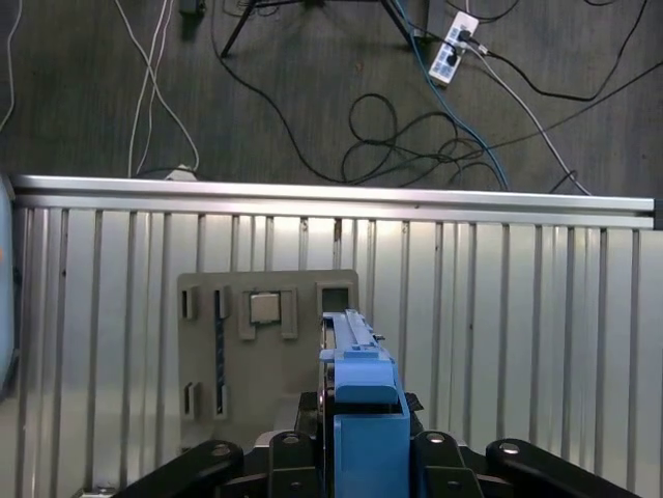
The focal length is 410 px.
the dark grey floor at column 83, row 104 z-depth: 1.33 m
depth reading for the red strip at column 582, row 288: red strip not found
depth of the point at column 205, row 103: 1.33 m
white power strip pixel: column 453, row 47
